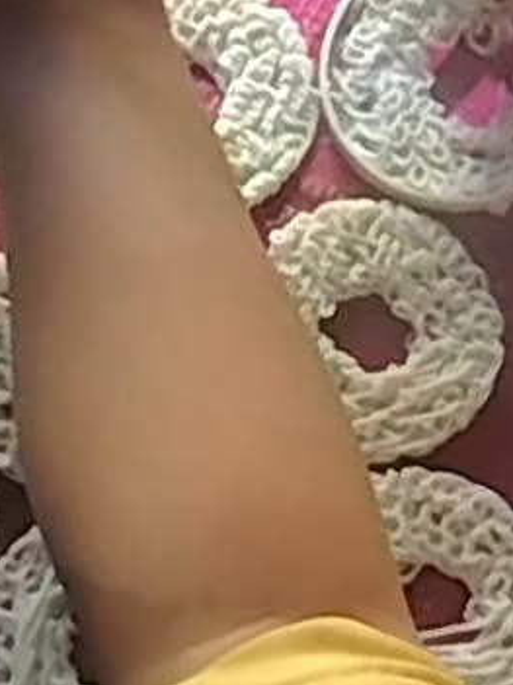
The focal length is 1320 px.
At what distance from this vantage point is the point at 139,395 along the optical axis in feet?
0.921

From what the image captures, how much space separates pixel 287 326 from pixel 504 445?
10.2cm

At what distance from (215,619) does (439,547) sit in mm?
118

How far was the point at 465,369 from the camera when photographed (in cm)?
39.0

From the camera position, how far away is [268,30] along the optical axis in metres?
0.422

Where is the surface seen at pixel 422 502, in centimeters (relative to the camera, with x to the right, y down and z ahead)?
(4.8, 4.6, 37.9)

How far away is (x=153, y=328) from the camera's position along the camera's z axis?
0.947ft

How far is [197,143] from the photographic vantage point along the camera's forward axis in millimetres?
337

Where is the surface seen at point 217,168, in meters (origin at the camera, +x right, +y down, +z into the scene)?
(-0.010, -0.043, 0.339)

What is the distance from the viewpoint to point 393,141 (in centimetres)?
41.4

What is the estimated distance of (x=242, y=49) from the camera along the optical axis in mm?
420

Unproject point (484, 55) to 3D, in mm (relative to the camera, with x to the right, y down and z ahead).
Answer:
(72, -89, 428)

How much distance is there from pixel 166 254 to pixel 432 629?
0.139 m

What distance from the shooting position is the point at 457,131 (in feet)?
1.367

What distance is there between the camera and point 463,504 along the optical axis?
379 mm
